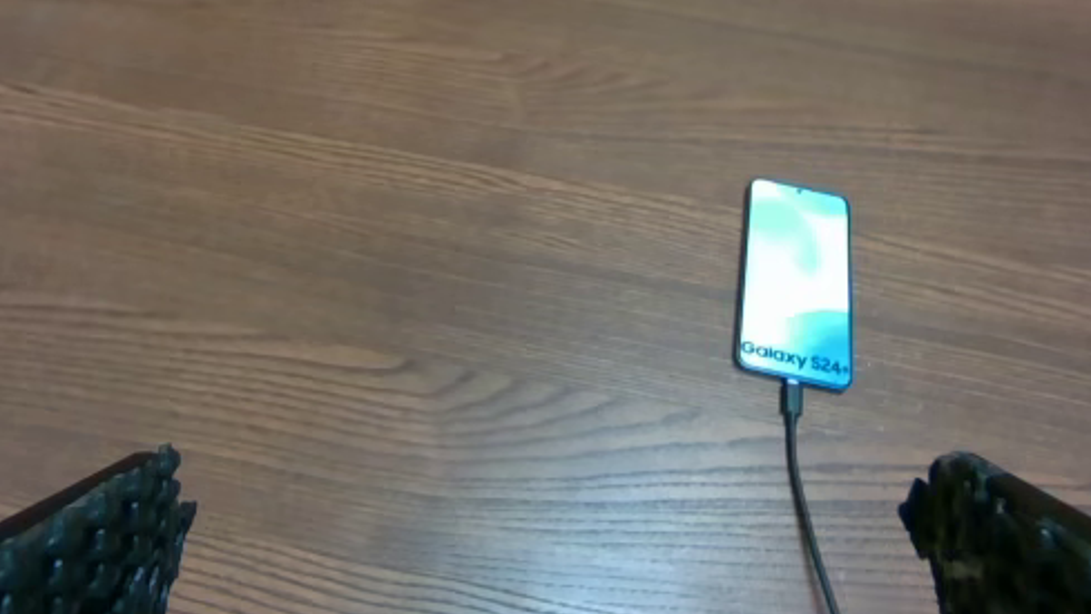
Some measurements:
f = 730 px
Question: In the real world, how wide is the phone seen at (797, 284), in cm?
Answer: 7.8 cm

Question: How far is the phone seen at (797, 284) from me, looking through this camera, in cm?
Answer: 49.8 cm

